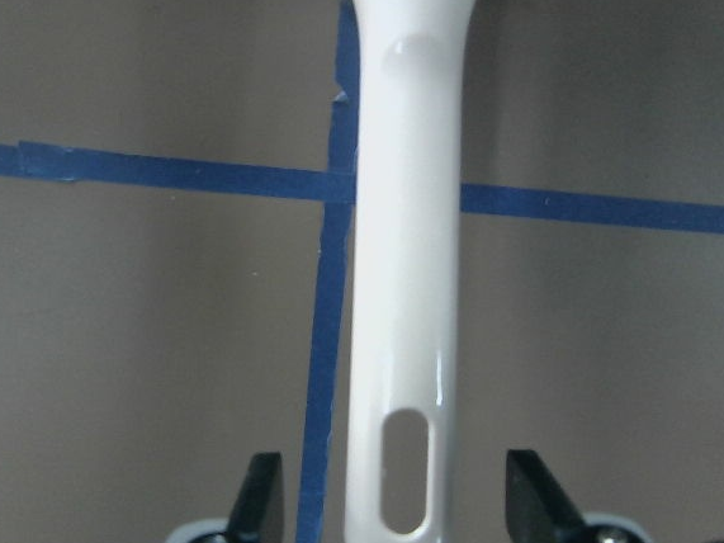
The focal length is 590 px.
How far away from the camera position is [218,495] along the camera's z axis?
22.6 cm

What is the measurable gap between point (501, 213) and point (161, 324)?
124 millimetres

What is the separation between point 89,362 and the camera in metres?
0.206

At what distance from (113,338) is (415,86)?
140 mm

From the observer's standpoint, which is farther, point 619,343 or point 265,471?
point 619,343

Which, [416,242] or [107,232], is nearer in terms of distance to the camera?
[416,242]

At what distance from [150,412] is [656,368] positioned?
190mm

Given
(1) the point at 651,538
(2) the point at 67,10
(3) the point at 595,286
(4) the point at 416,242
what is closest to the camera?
(4) the point at 416,242

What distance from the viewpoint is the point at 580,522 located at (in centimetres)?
12.0

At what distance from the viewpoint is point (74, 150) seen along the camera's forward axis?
0.185 meters

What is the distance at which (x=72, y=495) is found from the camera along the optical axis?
0.725 ft

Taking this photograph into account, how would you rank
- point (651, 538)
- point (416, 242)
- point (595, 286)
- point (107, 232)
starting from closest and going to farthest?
point (416, 242) < point (107, 232) < point (595, 286) < point (651, 538)

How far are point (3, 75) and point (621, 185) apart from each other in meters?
0.204

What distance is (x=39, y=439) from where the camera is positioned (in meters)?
0.213

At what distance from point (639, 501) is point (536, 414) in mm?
64

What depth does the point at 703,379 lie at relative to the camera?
23.0 cm

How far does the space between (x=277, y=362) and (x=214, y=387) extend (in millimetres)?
25

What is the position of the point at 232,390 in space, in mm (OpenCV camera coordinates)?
(-47, 43, 214)

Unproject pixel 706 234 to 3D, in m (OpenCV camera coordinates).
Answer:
(0.123, -0.013, 0.213)

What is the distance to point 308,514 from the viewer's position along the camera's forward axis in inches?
9.12

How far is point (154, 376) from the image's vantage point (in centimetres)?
21.0

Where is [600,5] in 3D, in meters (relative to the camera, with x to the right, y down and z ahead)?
(0.075, -0.084, 0.187)

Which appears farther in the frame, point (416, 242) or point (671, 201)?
point (671, 201)
